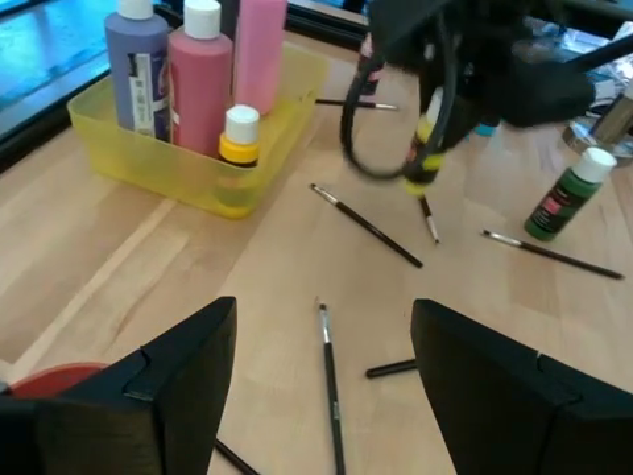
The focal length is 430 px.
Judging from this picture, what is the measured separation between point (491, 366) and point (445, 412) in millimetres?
22

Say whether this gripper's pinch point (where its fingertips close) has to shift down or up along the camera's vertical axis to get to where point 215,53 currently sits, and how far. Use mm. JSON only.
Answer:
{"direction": "up", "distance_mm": 162}

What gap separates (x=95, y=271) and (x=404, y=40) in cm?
28.0

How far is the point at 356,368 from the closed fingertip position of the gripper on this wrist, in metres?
0.223

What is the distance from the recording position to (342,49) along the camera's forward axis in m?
0.717

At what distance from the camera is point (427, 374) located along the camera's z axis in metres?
0.098

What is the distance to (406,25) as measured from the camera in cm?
26.7

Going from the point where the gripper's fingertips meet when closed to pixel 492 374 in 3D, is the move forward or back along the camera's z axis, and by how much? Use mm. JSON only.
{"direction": "back", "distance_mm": 36}

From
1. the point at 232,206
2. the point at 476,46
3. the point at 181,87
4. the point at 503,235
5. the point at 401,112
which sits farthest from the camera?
the point at 401,112

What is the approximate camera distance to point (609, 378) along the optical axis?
0.362m

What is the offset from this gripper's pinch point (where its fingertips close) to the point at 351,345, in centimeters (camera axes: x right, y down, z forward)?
(2.5, 6.3, 22.1)

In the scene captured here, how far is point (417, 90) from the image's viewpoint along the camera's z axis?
664 millimetres

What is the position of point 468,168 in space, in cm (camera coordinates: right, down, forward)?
(18.6, -8.5, 54.0)

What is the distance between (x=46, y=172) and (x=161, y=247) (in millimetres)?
146

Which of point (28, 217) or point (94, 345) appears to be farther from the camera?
point (28, 217)

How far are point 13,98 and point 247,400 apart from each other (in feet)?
6.984

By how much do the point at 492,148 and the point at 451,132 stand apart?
9.81 inches

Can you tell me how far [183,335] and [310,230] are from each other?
1.086 feet

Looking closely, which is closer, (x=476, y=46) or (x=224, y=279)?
(x=476, y=46)

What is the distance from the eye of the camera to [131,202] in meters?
0.383

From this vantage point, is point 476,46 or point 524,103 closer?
point 524,103

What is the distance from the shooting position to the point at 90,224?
35.5 cm

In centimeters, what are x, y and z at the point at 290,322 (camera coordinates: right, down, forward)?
(-2.1, 6.7, 33.3)

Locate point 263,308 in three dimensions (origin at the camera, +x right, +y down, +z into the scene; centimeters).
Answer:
(-4.3, 5.6, 33.6)

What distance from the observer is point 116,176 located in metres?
0.396

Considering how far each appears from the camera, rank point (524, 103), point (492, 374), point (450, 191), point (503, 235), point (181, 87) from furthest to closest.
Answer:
point (450, 191) > point (503, 235) > point (181, 87) > point (524, 103) > point (492, 374)

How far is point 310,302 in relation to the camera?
35.0 cm
